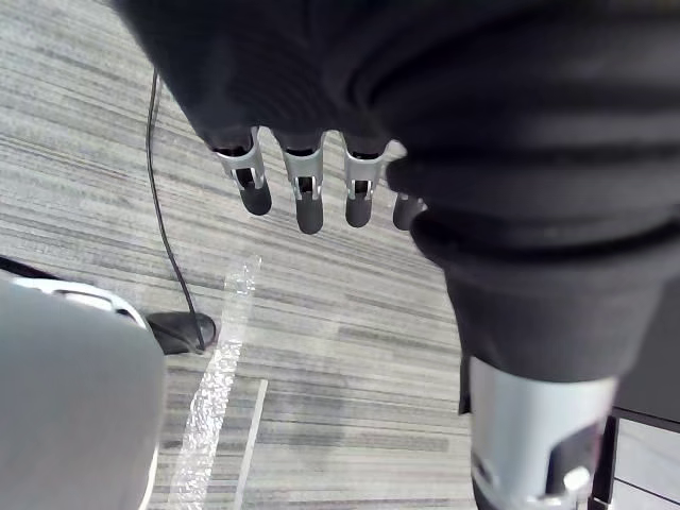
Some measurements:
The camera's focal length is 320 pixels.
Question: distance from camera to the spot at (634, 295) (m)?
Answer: 0.059 m

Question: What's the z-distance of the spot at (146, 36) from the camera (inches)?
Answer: 2.9 in

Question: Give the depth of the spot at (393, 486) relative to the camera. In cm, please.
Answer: 69.8 cm

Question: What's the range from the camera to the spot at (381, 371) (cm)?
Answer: 69.4 cm

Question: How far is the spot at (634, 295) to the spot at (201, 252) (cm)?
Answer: 58.3 cm

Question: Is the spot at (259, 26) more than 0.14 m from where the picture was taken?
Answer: No

